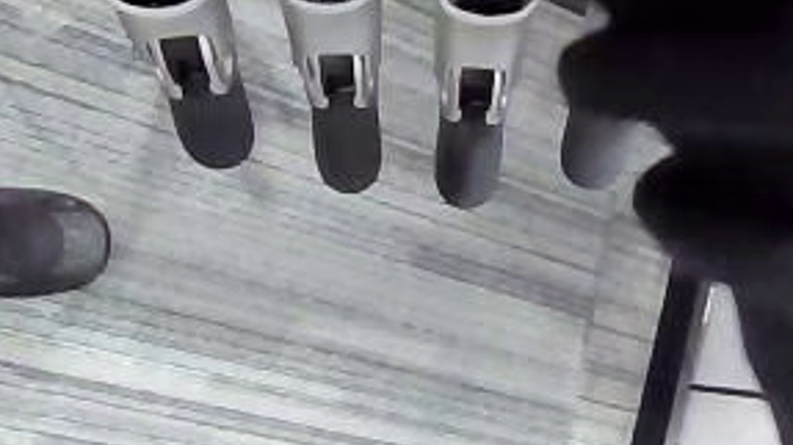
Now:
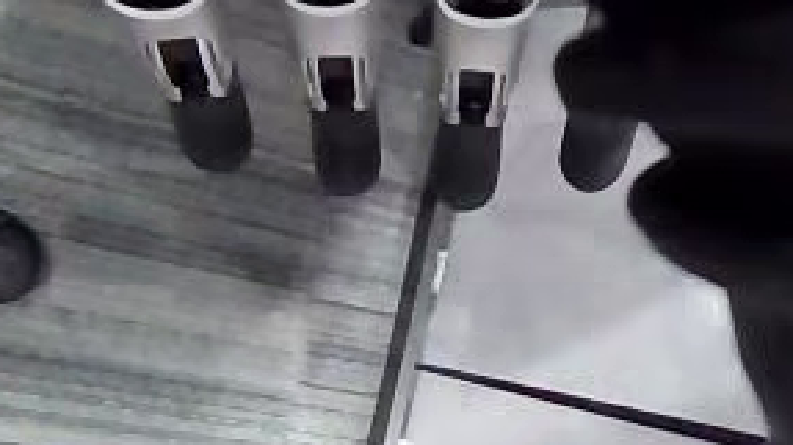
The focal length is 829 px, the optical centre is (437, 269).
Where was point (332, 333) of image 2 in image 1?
[605, 354]
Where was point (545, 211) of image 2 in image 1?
out of view
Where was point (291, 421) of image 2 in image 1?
[571, 430]
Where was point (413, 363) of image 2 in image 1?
[686, 383]
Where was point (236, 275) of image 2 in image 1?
[533, 301]
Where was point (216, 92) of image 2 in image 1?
on the gripper
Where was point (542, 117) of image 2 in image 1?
out of view
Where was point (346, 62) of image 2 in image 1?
on the gripper
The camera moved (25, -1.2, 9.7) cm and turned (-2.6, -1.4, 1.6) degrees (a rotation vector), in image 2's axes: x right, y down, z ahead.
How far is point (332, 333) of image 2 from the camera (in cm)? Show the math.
Same point in image 1: (605, 354)
Lens distortion: small
Without the rotation = (605, 354) rotated by (2.6, 1.4, -1.6) degrees = (627, 311)
Parallax in x = 627 − 332 = 295 px
Pixels from centre = 627 − 437 = 190 px
Depth = (focal length × move right − pixels from centre × move ahead) / parallax = (829 × 25 − 190 × 9.7) / 295 = (20725 − 1843) / 295 = 18882 / 295 = 64.0 cm
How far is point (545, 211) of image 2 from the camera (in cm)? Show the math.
Same point in image 1: out of view, so can't triangulate
Estimated depth ≈ 48.5 cm
